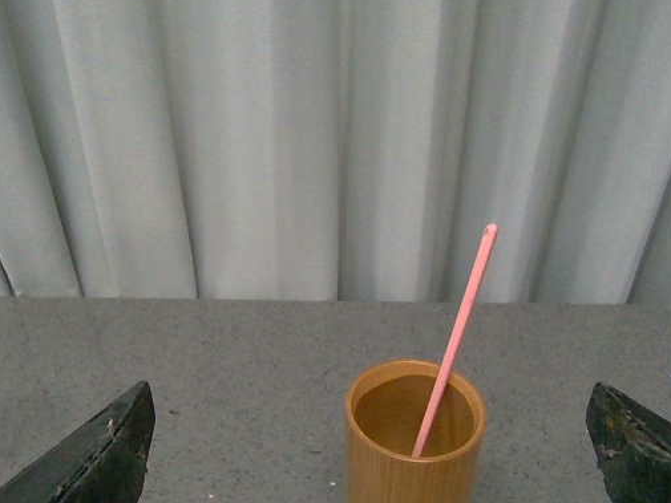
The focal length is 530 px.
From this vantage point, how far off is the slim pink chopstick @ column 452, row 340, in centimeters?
30.4 centimeters
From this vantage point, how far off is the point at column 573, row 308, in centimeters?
63.3 centimeters
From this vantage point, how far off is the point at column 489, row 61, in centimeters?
55.4 centimeters
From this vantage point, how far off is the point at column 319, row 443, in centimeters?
43.9 centimeters
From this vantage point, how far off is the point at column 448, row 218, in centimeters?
63.3 centimeters
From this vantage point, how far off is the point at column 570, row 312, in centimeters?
62.4 centimeters
